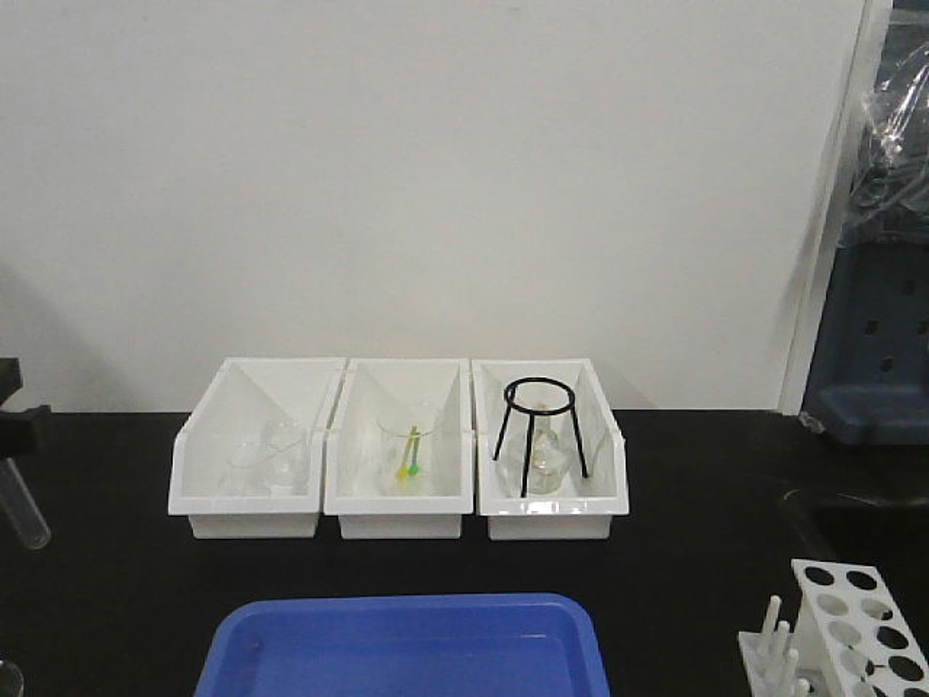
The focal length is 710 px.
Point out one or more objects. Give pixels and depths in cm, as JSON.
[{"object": "grey pegboard drying rack", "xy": [868, 384], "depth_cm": 97.6}, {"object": "clear beaker in bin", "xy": [407, 466], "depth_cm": 85.9}, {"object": "clear glass flask", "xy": [546, 447], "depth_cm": 85.0}, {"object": "clear glass dishes", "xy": [276, 463], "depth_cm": 87.7}, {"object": "clear plastic bag", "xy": [889, 195], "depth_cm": 81.5}, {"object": "black lab sink", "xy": [809, 530], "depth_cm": 78.9}]
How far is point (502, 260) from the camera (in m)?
0.936
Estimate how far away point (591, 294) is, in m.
0.947
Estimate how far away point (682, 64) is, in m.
0.845
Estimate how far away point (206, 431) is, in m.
0.806
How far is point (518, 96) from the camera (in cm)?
84.9
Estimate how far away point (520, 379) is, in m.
0.918
